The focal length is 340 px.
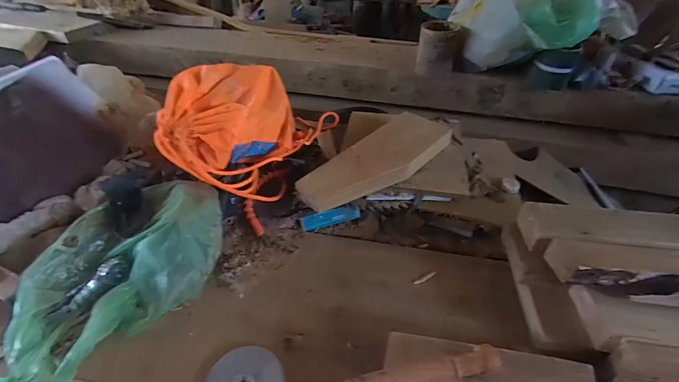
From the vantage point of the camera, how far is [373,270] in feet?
1.84

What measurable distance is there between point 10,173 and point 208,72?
1.324 feet

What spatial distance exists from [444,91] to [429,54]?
0.13 metres

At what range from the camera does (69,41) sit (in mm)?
1227

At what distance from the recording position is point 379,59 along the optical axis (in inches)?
43.34

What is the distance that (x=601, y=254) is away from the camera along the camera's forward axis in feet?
1.55

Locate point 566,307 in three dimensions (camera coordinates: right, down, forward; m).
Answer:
(0.302, 0.155, 0.457)

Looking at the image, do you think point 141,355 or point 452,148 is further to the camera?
point 452,148

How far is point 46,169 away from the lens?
655mm

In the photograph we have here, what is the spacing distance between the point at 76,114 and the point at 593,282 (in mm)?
925

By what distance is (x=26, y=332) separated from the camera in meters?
0.44

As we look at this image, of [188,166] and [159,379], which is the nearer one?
[159,379]

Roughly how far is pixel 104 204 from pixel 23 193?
0.615ft

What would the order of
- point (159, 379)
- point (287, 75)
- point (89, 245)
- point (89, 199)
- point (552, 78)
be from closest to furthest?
point (159, 379)
point (89, 245)
point (89, 199)
point (552, 78)
point (287, 75)

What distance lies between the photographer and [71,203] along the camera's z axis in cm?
61.6

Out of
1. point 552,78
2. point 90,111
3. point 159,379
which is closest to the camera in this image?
point 159,379

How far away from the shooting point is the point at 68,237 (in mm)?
517

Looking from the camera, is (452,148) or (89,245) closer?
(89,245)

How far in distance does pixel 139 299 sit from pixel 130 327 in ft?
0.13

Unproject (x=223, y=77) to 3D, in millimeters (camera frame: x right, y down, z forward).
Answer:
(-201, -197, 598)

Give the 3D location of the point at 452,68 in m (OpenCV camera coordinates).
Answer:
(0.334, -0.364, 1.016)

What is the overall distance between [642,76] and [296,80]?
1.00 meters

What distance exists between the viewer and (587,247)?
48.5cm
